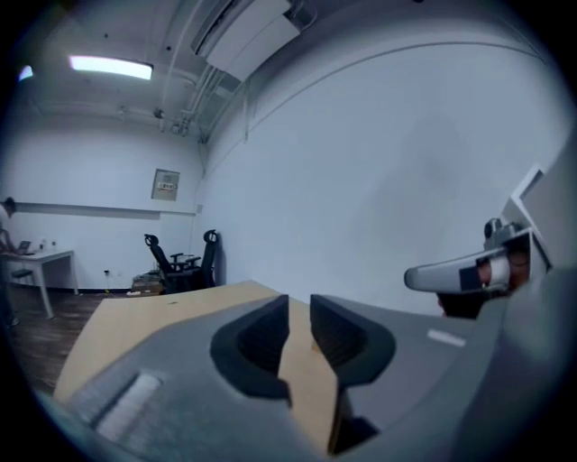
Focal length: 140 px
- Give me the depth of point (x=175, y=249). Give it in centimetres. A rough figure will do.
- 196 centimetres
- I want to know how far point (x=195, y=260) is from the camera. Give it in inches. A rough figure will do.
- 67 inches
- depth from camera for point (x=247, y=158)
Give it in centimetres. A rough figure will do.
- 112 centimetres
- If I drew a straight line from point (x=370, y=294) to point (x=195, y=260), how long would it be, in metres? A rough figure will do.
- 2.11 metres
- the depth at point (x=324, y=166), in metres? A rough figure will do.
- 0.62 metres
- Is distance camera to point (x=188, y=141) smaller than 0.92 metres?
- No
